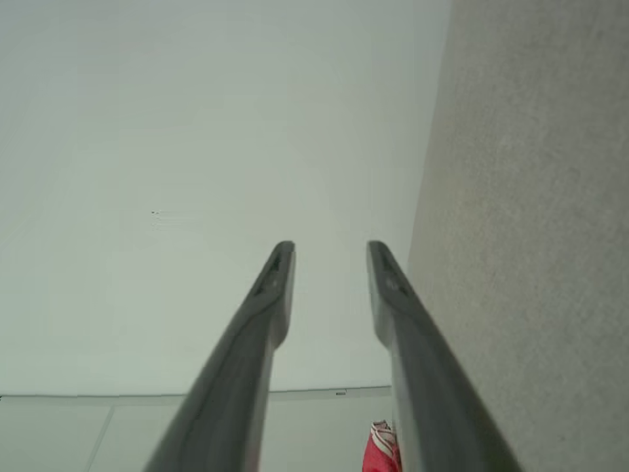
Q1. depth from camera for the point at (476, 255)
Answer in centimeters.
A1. 25.6 centimeters

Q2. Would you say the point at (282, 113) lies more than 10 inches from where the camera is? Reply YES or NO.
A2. YES

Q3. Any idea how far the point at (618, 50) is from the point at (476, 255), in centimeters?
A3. 16.3 centimeters

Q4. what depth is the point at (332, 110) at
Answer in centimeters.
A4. 57.8 centimeters

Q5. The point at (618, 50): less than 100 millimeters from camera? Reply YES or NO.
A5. NO

